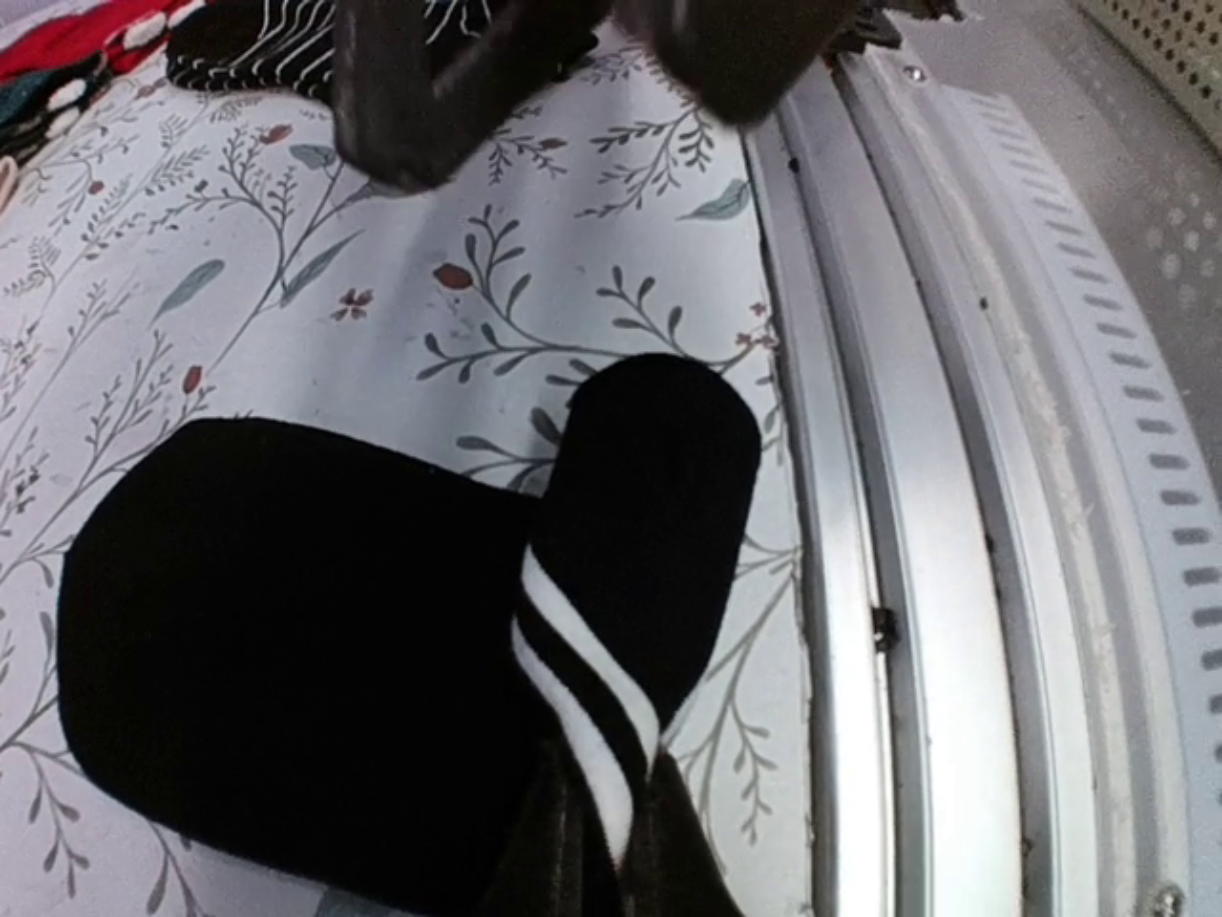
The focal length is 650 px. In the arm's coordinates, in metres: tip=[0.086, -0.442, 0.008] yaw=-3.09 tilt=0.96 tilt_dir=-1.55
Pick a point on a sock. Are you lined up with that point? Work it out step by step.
Sock: pixel (638, 530)
Where the gripper would land if lowered vertically: (607, 779)
Offset right in the picture ≈ 0.004 m
Offset up in the picture ≈ 0.035 m
Picture right, in the arm's axes = (cos(yaw), sin(yaw)) = (cos(-3.09), sin(-3.09)) = (-0.999, -0.052)
Picture up, in the arm's axes = (-sin(yaw), cos(yaw)) = (0.052, -0.999)
Move = offset right · picture right + offset up · picture up = 0.004 · (-0.999, -0.052) + 0.035 · (0.052, -0.999) = (-0.002, -0.035) m
Goal = tip + move = (0.086, -0.442) + (-0.002, -0.035) = (0.084, -0.477) m
Length of the move = √((-0.002)² + (-0.035)²) = 0.035 m
Lined up (within 0.02 m)? 0.035 ≥ 0.02, so no
